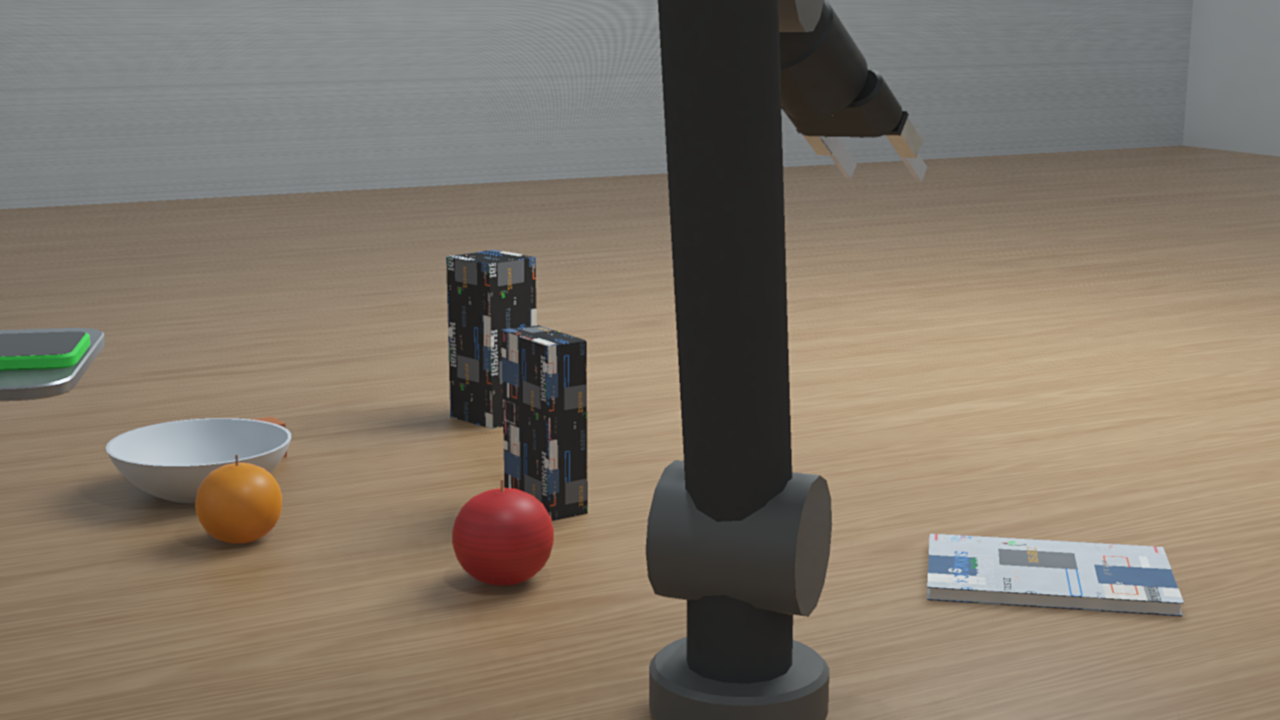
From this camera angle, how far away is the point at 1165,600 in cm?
128.8

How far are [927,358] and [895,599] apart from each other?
0.90m

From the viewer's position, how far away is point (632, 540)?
4.800ft

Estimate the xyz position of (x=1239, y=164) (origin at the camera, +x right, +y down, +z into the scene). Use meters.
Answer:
(1.651, -0.539, 4.580)

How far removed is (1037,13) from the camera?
4.79m

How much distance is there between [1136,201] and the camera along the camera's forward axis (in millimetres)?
3786

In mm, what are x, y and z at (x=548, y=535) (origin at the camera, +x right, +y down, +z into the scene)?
(-74, 141, 1338)

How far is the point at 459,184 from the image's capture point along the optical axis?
161.96 inches

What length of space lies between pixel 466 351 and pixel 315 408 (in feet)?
0.69

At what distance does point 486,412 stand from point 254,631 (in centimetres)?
60.8

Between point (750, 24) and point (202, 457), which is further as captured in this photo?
point (202, 457)

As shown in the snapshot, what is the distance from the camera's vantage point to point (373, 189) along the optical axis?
4012 mm

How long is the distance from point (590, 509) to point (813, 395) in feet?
1.68

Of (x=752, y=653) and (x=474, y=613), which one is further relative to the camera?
(x=474, y=613)

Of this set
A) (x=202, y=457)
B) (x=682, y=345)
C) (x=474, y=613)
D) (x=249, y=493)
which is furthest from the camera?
(x=202, y=457)

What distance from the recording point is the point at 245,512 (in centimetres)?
142.3

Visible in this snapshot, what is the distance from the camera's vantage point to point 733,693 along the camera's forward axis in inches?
41.78
